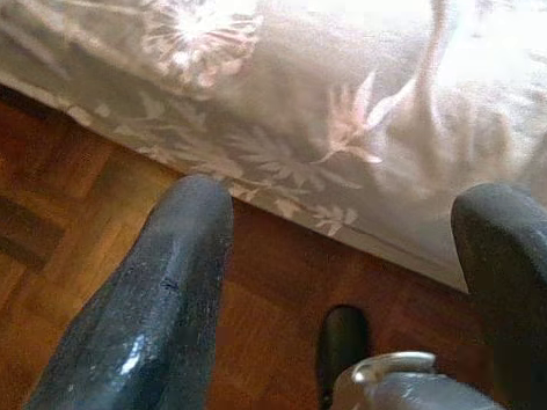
How far away does pixel (x=42, y=28) sit from the point where this was shot?
(A) 7.5 centimetres
(B) 35.6 centimetres
(C) 16.3 centimetres
(B) 35.6 centimetres
camera distance: pixel (x=286, y=253) less than pixel (x=241, y=63)?
(A) No
(B) Yes
(A) No
Okay, pixel (x=538, y=71) versus pixel (x=56, y=278): which one's closer to the camera?
(A) pixel (x=56, y=278)
(B) pixel (x=538, y=71)
(B) pixel (x=538, y=71)
What's the distance from my viewpoint to pixel (x=247, y=163)?
(A) 16.4 centimetres
(B) 42.3 centimetres
(C) 26.4 centimetres
(B) 42.3 centimetres
depth from camera for pixel (x=250, y=314)
(A) 69.3 centimetres
(B) 21.7 centimetres
(C) 123.9 centimetres
(D) 38.8 centimetres
(A) 69.3 centimetres
Give me the direct distance from pixel (x=250, y=314) to pixel (x=42, y=28).
(A) 28.9 centimetres
(B) 17.9 centimetres
(C) 46.8 centimetres
(C) 46.8 centimetres
